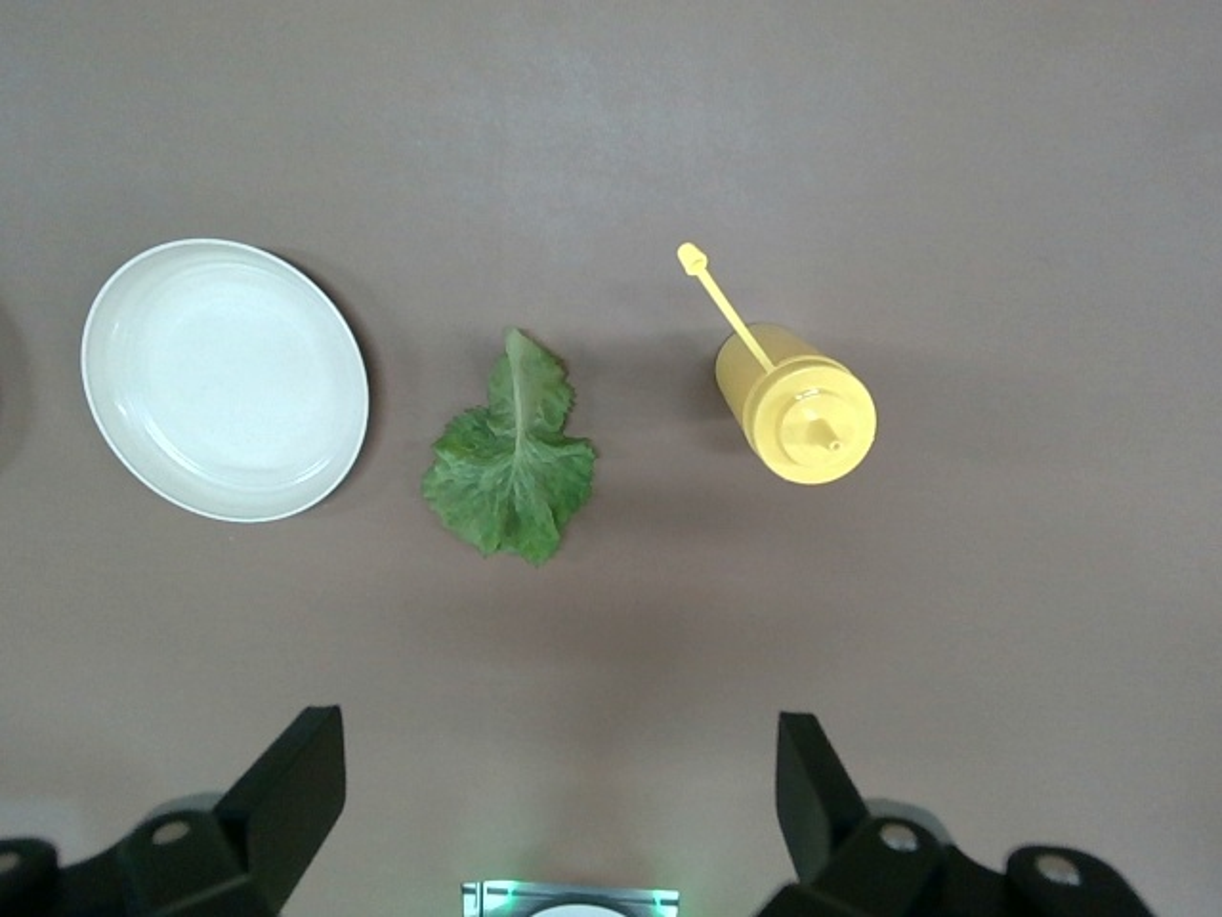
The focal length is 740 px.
* **depth at the yellow squeeze bottle at (804, 411):** 357 mm
* **true width of the cream-white plate at (222, 367):** 196 mm
* **the leaf at (506, 478) est. width:** 111 mm
* **straight-line distance the cream-white plate at (222, 367) to the yellow squeeze bottle at (804, 411):** 409 mm
